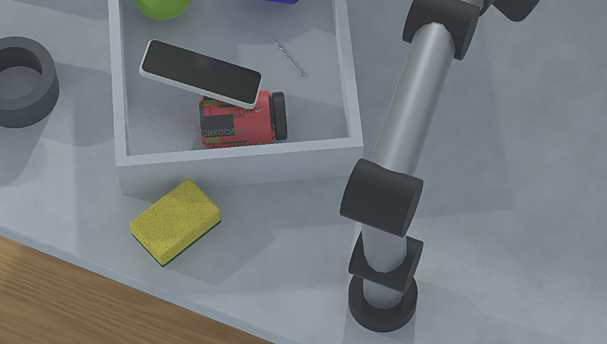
[request] How far back from the lens is the phone seen at 201,74? [m]
[reply] Its depth is about 2.20 meters.
[request] For this image, determine the depth of the jar seen at 243,122. [m]
[reply] Its depth is about 2.19 meters.
[request] What depth does the camera see the sponge seen at 175,222 at? [m]
[reply] About 2.16 meters.
[request] Depth of the surface at 210,145 from the viewer? [m]
[reply] It's about 2.21 meters away.
[request] Depth of the surface at 322,67 from the viewer? [m]
[reply] The surface at 322,67 sits about 2.30 meters away.
[request] What depth would a depth sensor at the camera report for the surface at 275,10? [m]
[reply] That's 2.34 meters.
